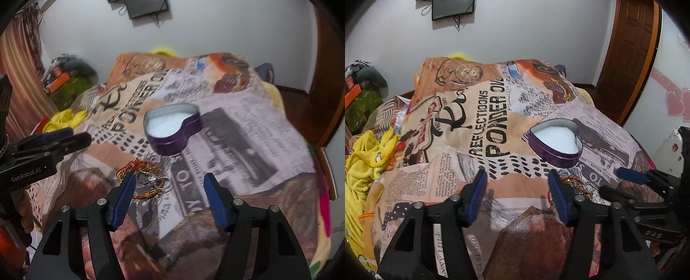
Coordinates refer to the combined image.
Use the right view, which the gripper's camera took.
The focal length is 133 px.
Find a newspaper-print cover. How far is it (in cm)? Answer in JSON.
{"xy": [485, 120], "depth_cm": 28.1}
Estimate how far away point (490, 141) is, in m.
0.234
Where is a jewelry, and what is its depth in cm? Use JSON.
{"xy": [578, 183], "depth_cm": 19.0}
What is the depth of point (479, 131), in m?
0.256
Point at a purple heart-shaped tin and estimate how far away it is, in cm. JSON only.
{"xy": [551, 155], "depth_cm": 20.8}
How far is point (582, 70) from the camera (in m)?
1.651
